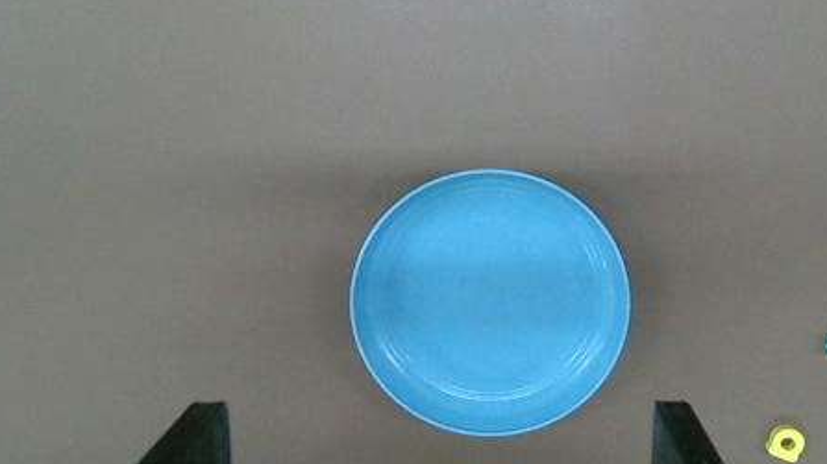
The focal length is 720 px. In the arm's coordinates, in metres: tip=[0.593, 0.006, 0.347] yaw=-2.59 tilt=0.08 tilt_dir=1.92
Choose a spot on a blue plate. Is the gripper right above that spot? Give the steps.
Blue plate: pixel (489, 281)
Where the gripper would land: (482, 150)
Gap right in the image ≈ 0.003 m
Gap up in the image ≈ -0.096 m
Image right, in the arm's axes = (cos(yaw), sin(yaw)) = (cos(-2.59), sin(-2.59)) = (-0.852, -0.524)
Image up, in the arm's axes = (-sin(yaw), cos(yaw)) = (0.524, -0.852)
Move = gap right · image right + gap up · image up = 0.003 · (-0.852, -0.524) + (-0.096) · (0.524, -0.852) = (-0.053, 0.080) m
Goal = tip + move = (0.593, 0.006) + (-0.053, 0.080) = (0.540, 0.086) m
Distance to move = √((-0.053)² + 0.080²) = 0.096 m
Lined up (within 0.02 m)? 0.096 ≥ 0.02, so no
